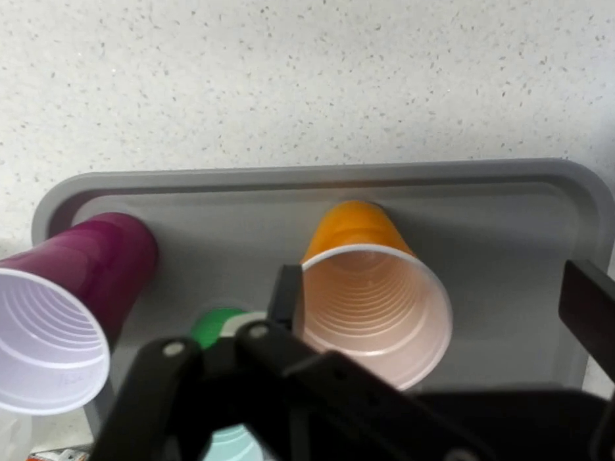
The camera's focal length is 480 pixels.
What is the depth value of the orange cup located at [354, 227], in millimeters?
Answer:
275
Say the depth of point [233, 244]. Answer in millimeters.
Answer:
364
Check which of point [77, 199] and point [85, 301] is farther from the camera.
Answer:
point [77, 199]
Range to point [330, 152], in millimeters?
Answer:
333
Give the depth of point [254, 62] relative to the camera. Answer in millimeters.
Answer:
312
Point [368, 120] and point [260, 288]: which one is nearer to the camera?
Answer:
point [368, 120]
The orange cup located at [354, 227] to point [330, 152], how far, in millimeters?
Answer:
79
